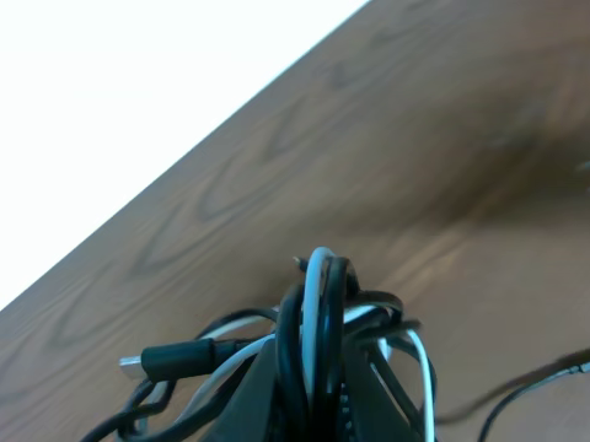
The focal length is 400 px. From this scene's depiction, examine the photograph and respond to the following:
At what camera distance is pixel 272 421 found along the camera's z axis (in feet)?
0.219

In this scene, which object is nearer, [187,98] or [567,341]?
[567,341]

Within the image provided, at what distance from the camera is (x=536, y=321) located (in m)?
0.297

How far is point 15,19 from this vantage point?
355 mm

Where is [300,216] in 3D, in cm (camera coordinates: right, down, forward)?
(0.6, -0.5, 42.1)

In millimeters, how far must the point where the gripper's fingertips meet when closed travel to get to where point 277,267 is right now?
303

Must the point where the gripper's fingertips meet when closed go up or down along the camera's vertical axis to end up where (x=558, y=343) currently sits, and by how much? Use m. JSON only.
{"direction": "down", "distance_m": 0.057}

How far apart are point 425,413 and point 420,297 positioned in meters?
0.095

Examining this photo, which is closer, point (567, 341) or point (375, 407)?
point (375, 407)

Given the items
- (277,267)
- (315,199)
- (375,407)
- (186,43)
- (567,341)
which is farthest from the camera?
(186,43)

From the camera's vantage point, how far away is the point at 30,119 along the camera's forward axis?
0.403 meters

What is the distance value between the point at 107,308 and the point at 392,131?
0.366 meters

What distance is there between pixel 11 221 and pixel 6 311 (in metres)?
0.118

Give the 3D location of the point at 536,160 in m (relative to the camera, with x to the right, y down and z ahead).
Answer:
(0.230, -0.058, 0.368)

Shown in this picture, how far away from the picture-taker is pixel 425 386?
28.5 centimetres

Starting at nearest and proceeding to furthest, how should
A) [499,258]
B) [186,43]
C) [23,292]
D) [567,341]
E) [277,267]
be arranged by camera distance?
[567,341] → [499,258] → [277,267] → [186,43] → [23,292]

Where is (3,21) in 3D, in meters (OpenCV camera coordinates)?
(-0.250, -0.172, 0.351)

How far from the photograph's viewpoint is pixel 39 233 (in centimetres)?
47.0

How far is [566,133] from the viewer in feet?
1.222

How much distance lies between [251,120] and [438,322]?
1.131 feet

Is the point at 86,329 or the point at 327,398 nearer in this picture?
the point at 327,398

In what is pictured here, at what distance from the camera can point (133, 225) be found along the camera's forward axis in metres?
0.493

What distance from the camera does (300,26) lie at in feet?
1.774

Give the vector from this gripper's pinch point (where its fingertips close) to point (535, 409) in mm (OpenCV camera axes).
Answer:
(165, 98, 174)

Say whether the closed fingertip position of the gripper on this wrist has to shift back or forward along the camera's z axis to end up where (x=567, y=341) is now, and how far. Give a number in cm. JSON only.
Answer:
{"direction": "forward", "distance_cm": 18.8}

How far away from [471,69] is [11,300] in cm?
61.1

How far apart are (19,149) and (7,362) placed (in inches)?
9.05
